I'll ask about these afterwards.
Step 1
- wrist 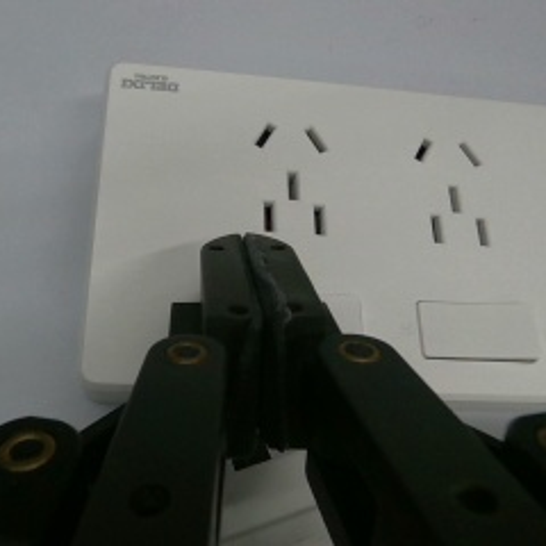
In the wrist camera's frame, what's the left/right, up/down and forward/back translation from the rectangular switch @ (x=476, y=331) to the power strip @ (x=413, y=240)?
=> Left by 13mm, up by 22mm, forward by 7mm
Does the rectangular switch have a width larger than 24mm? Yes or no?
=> No
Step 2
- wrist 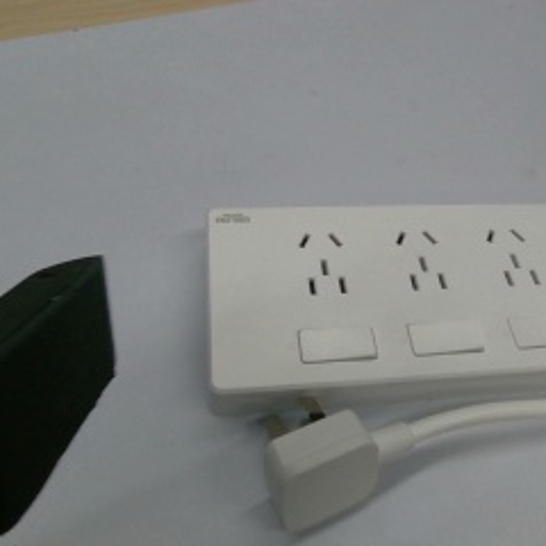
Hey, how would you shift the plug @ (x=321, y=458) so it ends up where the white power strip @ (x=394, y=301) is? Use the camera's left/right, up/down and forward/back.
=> Right by 32mm, up by 47mm, forward by 48mm
